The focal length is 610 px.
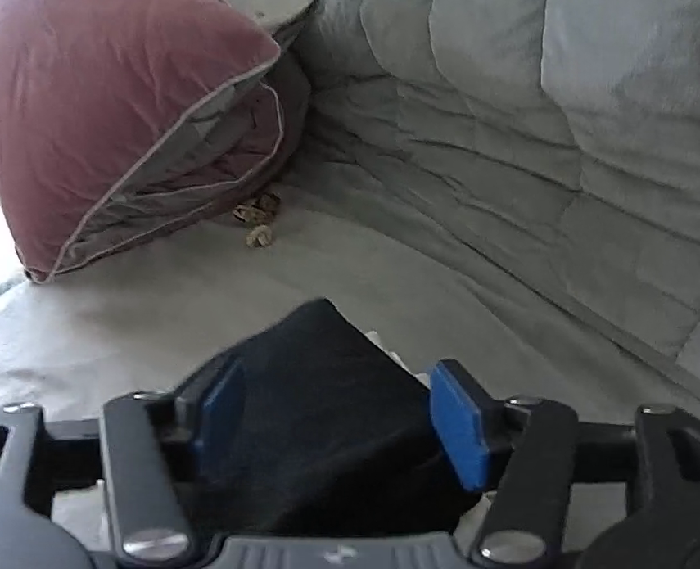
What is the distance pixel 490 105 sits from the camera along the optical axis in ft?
1.504

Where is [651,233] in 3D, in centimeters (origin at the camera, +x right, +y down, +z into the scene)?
(18.8, -2.8, 34.6)

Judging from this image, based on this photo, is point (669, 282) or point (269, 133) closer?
point (669, 282)

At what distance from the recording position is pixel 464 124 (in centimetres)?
53.0

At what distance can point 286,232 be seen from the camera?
0.699 m

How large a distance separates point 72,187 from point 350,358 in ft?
1.565

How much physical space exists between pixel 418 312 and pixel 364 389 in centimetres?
23.2

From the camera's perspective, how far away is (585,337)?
1.252 feet

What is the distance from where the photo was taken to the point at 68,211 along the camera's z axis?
2.085 feet

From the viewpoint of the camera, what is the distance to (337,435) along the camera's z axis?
0.742ft

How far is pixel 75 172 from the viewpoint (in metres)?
0.605

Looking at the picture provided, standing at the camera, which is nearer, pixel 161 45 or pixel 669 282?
pixel 669 282

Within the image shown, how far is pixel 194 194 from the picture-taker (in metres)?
0.815

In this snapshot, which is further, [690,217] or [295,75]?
[295,75]

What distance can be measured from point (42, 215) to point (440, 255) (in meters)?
0.450

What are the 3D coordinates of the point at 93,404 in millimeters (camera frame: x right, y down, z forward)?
(-216, 106, 479)

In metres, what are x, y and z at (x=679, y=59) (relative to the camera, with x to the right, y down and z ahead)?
(0.170, -0.111, 0.264)

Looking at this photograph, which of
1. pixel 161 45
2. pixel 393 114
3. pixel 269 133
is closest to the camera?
pixel 161 45

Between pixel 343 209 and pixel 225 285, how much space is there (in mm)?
169

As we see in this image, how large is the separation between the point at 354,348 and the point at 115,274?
21.76 inches

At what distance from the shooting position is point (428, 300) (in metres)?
0.481

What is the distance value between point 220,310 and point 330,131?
0.354m

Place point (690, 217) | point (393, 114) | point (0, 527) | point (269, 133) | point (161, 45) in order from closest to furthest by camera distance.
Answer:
point (0, 527) < point (690, 217) < point (161, 45) < point (393, 114) < point (269, 133)
